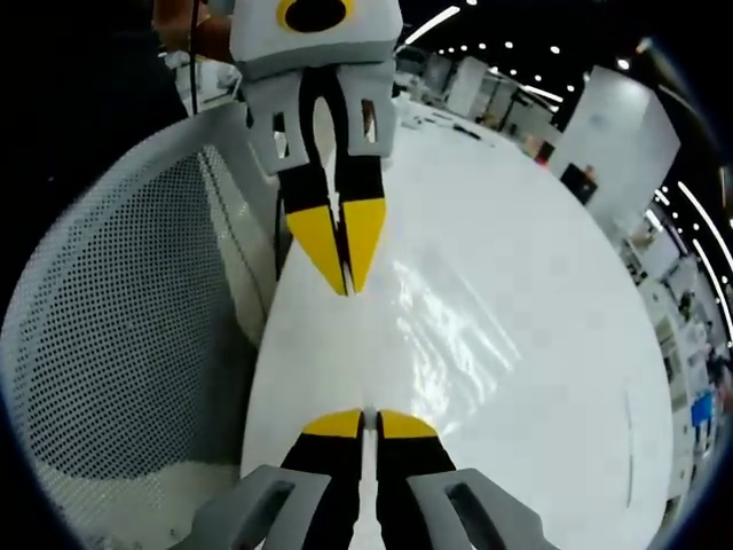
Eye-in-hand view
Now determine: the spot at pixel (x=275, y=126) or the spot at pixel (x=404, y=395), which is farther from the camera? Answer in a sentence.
From the camera's viewpoint, the farther of the spot at pixel (x=275, y=126) and the spot at pixel (x=404, y=395) is the spot at pixel (x=404, y=395).
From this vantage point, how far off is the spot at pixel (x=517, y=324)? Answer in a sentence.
The distance from the camera to the spot at pixel (x=517, y=324) comes out to 0.25 meters.
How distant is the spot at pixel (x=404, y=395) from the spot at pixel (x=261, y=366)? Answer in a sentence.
The distance from the spot at pixel (x=261, y=366) to the spot at pixel (x=404, y=395) is 0.12 meters.
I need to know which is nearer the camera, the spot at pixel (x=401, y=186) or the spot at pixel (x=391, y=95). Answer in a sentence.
Between the spot at pixel (x=391, y=95) and the spot at pixel (x=401, y=186), the nearer to the camera turns out to be the spot at pixel (x=391, y=95).
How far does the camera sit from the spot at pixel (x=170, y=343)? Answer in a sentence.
The depth of the spot at pixel (x=170, y=343) is 0.13 meters.
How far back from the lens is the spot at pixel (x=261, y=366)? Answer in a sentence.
The estimated depth of the spot at pixel (x=261, y=366) from the camera is 0.17 meters.
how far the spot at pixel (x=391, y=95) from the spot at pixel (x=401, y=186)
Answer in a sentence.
The vector from the spot at pixel (x=391, y=95) to the spot at pixel (x=401, y=186) has a length of 0.29 meters.
